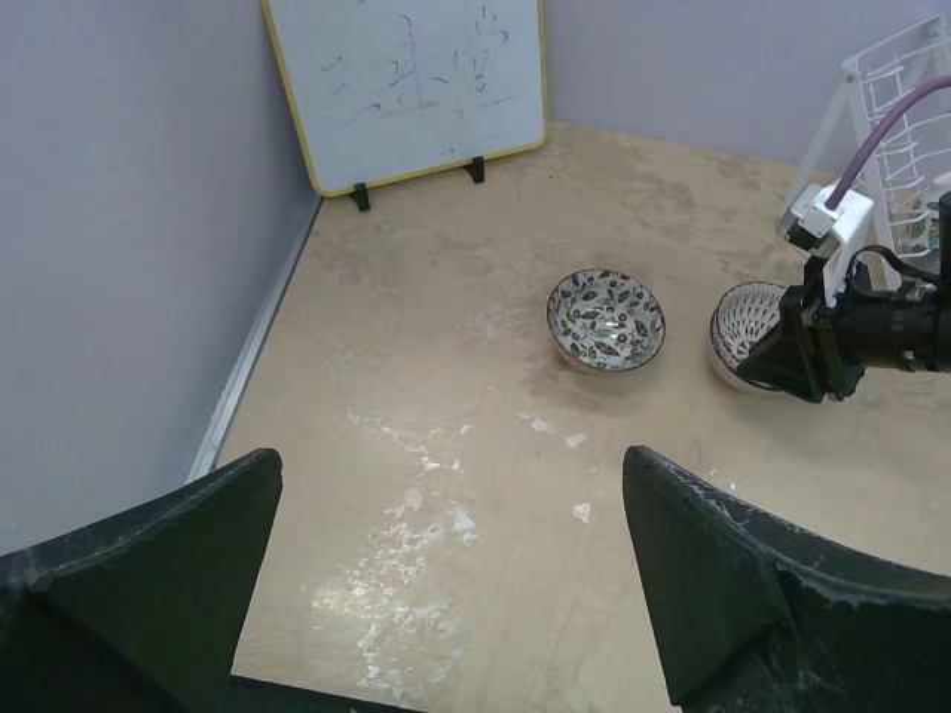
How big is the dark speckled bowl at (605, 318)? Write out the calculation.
Actual size ≈ 11.3 cm
Opposite edges: (549, 320), (663, 320)
Size in pixels = 663 − 549 = 114 px
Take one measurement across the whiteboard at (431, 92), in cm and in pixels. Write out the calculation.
Actual size ≈ 29.6 cm
Opposite edges: (290, 98), (544, 89)
Size in pixels = √((544 − 290)² + (98 − 89)²) = 254 px
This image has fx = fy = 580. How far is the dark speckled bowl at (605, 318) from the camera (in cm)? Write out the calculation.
Depth = focal length × actual size ÷ size in pixels = 580 × 11.3 ÷ 114 = 57.5 cm
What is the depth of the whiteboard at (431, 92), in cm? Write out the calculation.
Depth = focal length × actual size ÷ size in pixels = 580 × 29.6 ÷ 254 = 67.6 cm
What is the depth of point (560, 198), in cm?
71.0
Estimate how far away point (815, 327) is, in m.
0.43
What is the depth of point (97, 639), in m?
0.08
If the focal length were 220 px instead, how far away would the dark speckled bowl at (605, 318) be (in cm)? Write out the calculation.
Depth = focal length × actual size ÷ size in pixels = 220 × 11.3 ÷ 114 = 21.8 cm
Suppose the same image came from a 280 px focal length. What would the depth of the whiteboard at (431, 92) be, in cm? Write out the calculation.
Depth = focal length × actual size ÷ size in pixels = 280 × 29.6 ÷ 254 = 32.6 cm
